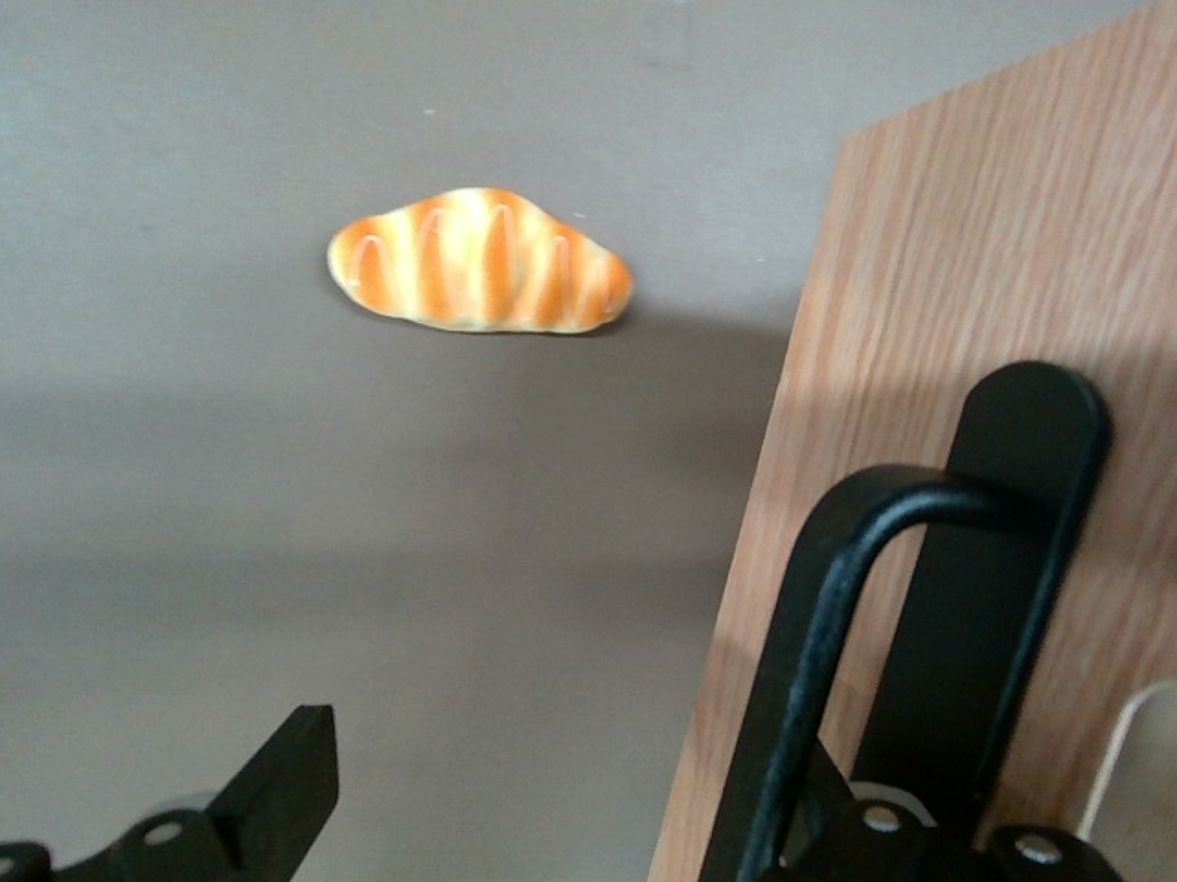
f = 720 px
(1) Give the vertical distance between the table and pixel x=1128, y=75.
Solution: about 24.2 centimeters
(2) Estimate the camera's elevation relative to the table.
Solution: about 35.6 centimeters
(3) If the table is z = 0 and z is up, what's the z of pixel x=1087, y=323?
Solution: about 25.2 centimeters
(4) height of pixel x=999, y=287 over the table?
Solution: about 23.2 centimeters
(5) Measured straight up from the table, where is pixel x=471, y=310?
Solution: about 3.2 centimeters
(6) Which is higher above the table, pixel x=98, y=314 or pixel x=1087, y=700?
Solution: pixel x=1087, y=700
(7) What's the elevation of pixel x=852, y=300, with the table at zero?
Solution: about 18.8 centimeters
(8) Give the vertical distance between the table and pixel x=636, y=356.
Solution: about 0.0 centimeters
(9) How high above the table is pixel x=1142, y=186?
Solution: about 25.2 centimeters
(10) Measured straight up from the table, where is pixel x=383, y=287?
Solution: about 3.2 centimeters
